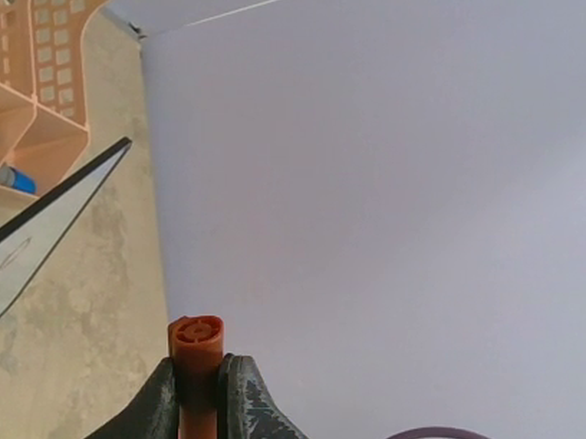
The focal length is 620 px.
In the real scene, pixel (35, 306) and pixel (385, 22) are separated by 24.6 inches, point to point.
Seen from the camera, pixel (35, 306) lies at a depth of 23.2 inches.
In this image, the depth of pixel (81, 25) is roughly 23.5 inches.
